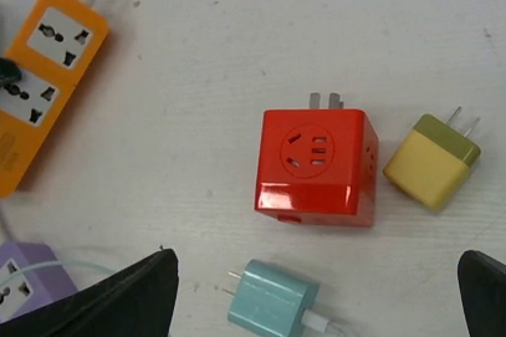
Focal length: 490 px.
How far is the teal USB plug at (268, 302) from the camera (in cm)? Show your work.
Physical span ≈ 5.7 cm
Edge pixels: (236, 290), (324, 324)
Span in pixels = sqrt((324 - 236)^2 + (324 - 290)^2) = 94 px
Distance from the camera = focal length * physical span / span in pixels = 490 * 5.7 / 94 = 29.7 cm
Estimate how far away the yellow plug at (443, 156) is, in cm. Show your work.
Physical span ≈ 4.1 cm
Edge pixels: (410, 133), (469, 175)
Span in pixels = sqrt((469 - 410)^2 + (175 - 133)^2) = 72 px
Distance from the camera = focal length * physical span / span in pixels = 490 * 4.1 / 72 = 27.9 cm
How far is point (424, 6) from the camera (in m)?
0.327
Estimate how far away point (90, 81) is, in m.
0.390
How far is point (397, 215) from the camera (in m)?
0.309
